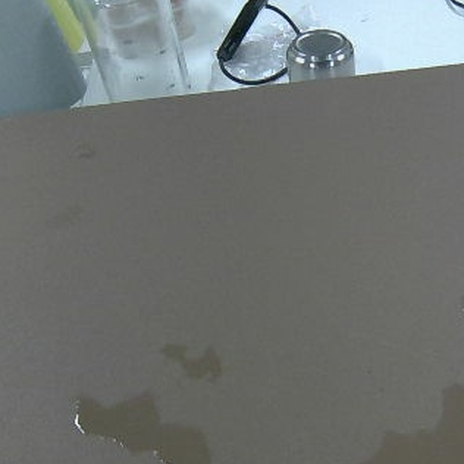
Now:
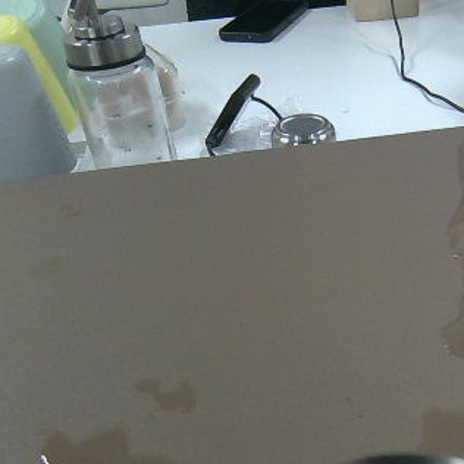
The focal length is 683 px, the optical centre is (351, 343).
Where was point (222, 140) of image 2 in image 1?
[234, 52]
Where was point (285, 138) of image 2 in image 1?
[301, 58]
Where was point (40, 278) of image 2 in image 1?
[60, 228]
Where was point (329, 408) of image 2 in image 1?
[352, 380]
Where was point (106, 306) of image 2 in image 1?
[129, 261]
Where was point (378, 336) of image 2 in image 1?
[400, 304]
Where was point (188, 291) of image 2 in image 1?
[210, 247]
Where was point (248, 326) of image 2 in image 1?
[271, 289]
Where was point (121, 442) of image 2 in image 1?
[151, 410]
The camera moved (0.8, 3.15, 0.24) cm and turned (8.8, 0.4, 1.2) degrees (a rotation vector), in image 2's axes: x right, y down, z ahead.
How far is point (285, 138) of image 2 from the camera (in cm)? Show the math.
Match in image 1: (301, 58)
Lens distortion: small
Corrected for the turn = (301, 58) rotated by (-8.8, -0.4, -1.2) degrees = (294, 176)
Parallax in y = 176 - 138 = 38 px
Pixels from centre = 176 - 343 = -167 px
Depth = (focal length · move down - pixels from centre · move ahead) / parallax = (683 · 3.15 - (-167) · 0.24) / 38 = (2151.45 - (-40.08)) / 38 = 2191.53 / 38 = 57.7 cm
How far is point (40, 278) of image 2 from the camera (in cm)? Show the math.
Match in image 1: (60, 228)
Lens distortion: small
Corrected for the turn = (60, 228) rotated by (-8.8, -0.4, -1.2) degrees = (57, 340)
Parallax in y = 340 - 278 = 62 px
Pixels from centre = 340 - 343 = -3 px
Depth = (focal length · move down - pixels from centre · move ahead) / parallax = (683 · 3.15 - (-3) · 0.24) / 62 = (2151.45 - (-0.72)) / 62 = 2152.17 / 62 = 34.7 cm
